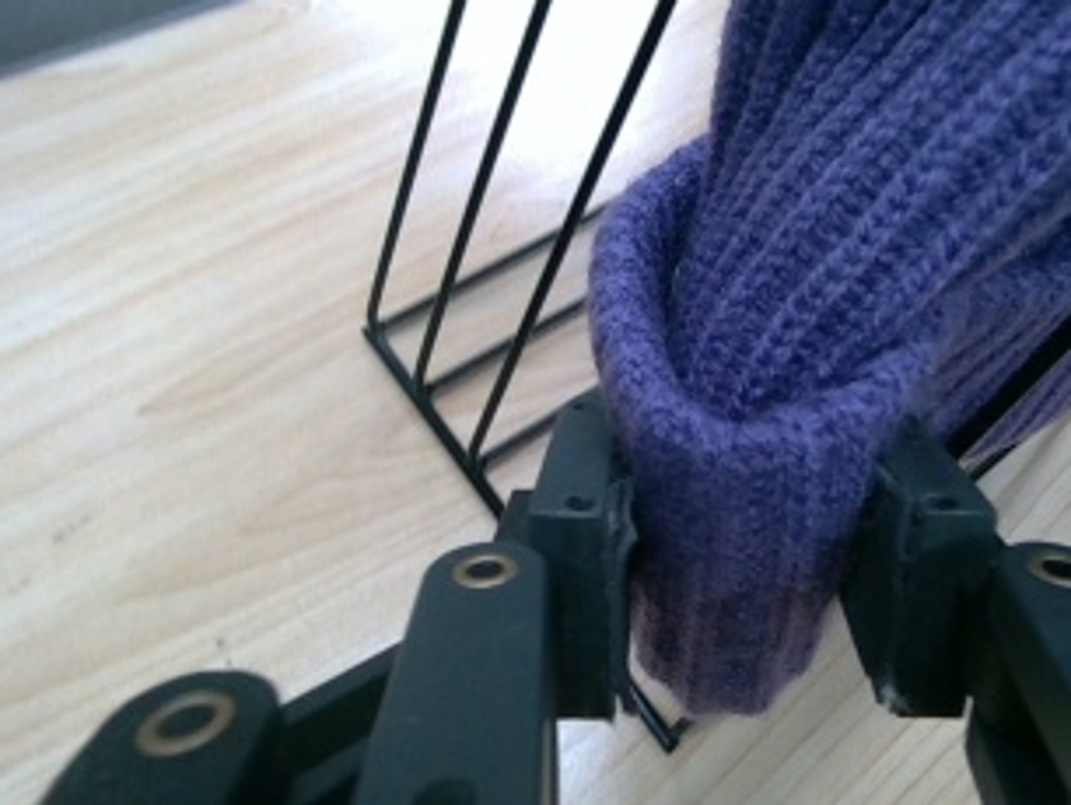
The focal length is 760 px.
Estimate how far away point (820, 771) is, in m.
0.194
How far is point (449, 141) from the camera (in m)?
0.302
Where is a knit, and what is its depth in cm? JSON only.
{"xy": [747, 512], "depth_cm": 8.1}
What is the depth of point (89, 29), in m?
1.218
